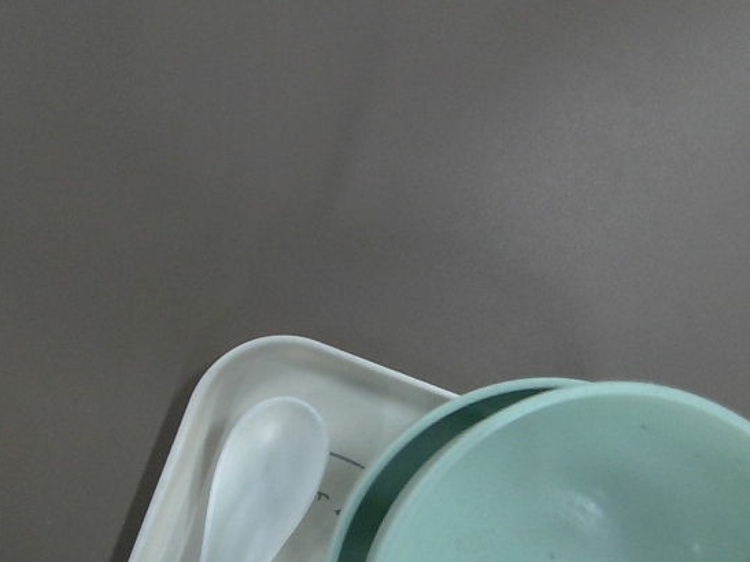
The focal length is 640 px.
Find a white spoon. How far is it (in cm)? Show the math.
Location: (257, 495)
Opposite edges: (207, 512), (285, 540)
Span in the image = sqrt((285 - 207)^2 + (540 - 512)^2) = 83 px
True span: about 2.9 cm
Depth = focal length * true span / span in the image = 640 * 2.9 / 83 = 22.4 cm
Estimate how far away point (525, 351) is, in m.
0.25
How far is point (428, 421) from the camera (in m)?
0.20
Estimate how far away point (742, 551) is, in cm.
18.4
